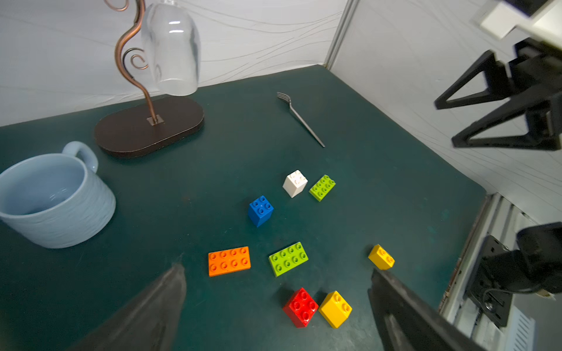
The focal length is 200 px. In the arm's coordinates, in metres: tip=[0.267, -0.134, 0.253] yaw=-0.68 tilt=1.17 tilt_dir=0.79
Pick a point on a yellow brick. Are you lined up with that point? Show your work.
Yellow brick: at (335, 309)
Where the gripper would land, going straight down: (240, 323)
Offset right in the picture ≈ 0.134 m
Offset up in the picture ≈ 0.014 m
Picture right, in the arm's axes = (cos(yaw), sin(yaw)) = (cos(-0.68), sin(-0.68)) = (0.778, -0.629)
Picture up, in the arm's axes = (-sin(yaw), cos(yaw)) = (0.629, 0.778)
Move = offset right · picture right + offset up · picture up = 0.134 · (0.778, -0.629) + 0.014 · (0.629, 0.778) = (0.113, -0.073) m
Goal = tip + move = (0.267, -0.134) + (0.113, -0.073) = (0.380, -0.207) m
Length of the move = √(0.113² + (-0.073)²) = 0.135 m
Lined up (within 0.02 m)? 0.135 ≥ 0.02, so no
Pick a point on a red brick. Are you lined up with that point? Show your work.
Red brick: at (299, 307)
Where the gripper would land, going straight down: (240, 323)
Offset right in the picture ≈ 0.075 m
Offset up in the picture ≈ 0.014 m
Picture right, in the arm's axes = (cos(yaw), sin(yaw)) = (cos(-0.68), sin(-0.68)) = (0.778, -0.629)
Picture up, in the arm's axes = (-sin(yaw), cos(yaw)) = (0.629, 0.778)
Move = offset right · picture right + offset up · picture up = 0.075 · (0.778, -0.629) + 0.014 · (0.629, 0.778) = (0.067, -0.036) m
Goal = tip + move = (0.267, -0.134) + (0.067, -0.036) = (0.334, -0.170) m
Length of the move = √(0.067² + (-0.036)²) = 0.076 m
Lined up (within 0.02 m)? 0.076 ≥ 0.02, so no
